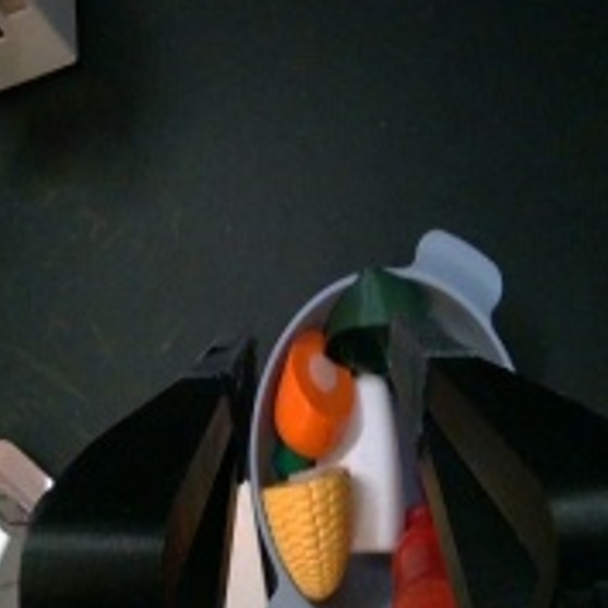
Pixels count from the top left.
**How much distance separates the camera from the spot at column 489, row 434?
(a) 29 mm
(b) 42 mm
(c) 61 mm
(d) 90 mm**
d

**Estimate depth: the spot at column 365, row 108.
(a) 181 mm
(b) 526 mm
(c) 897 mm
(d) 308 mm**
d

**Distance, the spot at column 152, row 194 to the spot at column 156, row 341?
(a) 104 mm
(b) 44 mm
(c) 68 mm
(d) 159 mm**
c

**Can you measure the spot at column 544, row 589 to the spot at column 489, row 434?
(a) 37 mm
(b) 20 mm
(c) 70 mm
(d) 131 mm**
b

